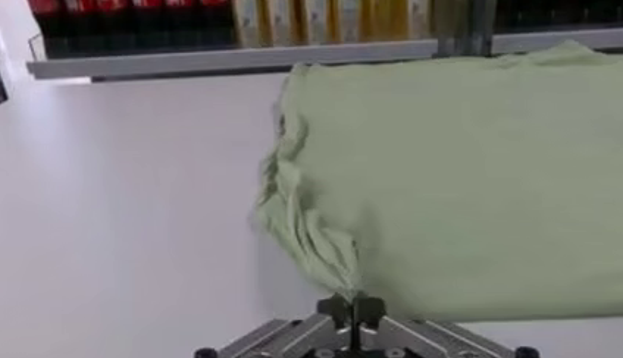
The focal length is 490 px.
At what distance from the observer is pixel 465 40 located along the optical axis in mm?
959

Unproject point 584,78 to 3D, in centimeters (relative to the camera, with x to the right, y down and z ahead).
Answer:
(30.3, -11.2, 53.2)

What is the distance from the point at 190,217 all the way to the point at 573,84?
43.4cm

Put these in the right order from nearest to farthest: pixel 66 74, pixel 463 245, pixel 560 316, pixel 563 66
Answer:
pixel 560 316, pixel 463 245, pixel 563 66, pixel 66 74

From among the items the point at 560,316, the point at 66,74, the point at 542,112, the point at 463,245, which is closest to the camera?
the point at 560,316

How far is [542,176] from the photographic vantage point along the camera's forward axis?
34.2 cm

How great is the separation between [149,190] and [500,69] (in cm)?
42.2

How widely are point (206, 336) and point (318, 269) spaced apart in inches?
2.64

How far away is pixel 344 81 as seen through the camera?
1.780ft

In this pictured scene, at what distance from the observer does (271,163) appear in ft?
1.244

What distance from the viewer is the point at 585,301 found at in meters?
0.243

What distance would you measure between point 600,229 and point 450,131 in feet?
0.548

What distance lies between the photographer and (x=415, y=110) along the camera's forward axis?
1.535ft

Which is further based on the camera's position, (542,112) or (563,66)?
(563,66)

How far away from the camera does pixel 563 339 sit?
0.238 metres

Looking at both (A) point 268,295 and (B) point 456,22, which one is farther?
(B) point 456,22

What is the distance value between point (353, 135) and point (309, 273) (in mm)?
190

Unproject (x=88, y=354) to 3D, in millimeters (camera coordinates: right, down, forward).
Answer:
(-103, 81, 223)

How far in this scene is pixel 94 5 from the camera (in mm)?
1031

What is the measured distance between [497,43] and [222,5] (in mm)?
591

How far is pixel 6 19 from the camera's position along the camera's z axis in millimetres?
1642

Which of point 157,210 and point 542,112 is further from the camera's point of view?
point 542,112

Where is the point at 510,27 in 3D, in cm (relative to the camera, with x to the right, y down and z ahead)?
(43.6, -33.2, 105.5)
